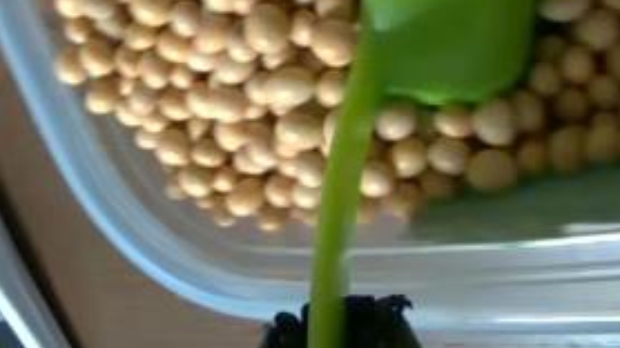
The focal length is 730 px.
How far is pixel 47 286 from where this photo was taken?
0.312 m

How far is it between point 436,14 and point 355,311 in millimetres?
45

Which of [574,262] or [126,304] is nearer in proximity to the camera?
[574,262]

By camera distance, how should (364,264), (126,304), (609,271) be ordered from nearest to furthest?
(609,271)
(364,264)
(126,304)

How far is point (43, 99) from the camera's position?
138 millimetres

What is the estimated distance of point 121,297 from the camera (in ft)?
0.942

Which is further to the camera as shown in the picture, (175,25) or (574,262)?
(175,25)

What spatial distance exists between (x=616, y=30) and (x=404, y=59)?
1.20 inches

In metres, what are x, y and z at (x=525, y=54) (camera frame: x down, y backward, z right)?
(-0.018, -0.108, 0.033)

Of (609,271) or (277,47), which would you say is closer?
(609,271)

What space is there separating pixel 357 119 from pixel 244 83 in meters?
0.031

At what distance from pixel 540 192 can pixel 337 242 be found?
37 millimetres

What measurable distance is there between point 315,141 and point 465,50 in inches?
1.29

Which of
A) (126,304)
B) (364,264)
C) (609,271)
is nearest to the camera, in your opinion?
(609,271)

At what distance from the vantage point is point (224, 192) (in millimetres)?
139

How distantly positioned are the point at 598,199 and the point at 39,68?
0.333ft

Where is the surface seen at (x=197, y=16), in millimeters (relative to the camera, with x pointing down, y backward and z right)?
(-28, -128, -20)

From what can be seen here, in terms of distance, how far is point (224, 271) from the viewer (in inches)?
5.33

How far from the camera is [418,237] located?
0.397ft

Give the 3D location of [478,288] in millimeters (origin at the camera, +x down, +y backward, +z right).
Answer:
(17, -111, 25)

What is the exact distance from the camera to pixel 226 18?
0.417 feet

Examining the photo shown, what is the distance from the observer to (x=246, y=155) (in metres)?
0.133

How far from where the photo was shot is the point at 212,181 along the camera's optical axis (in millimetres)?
139
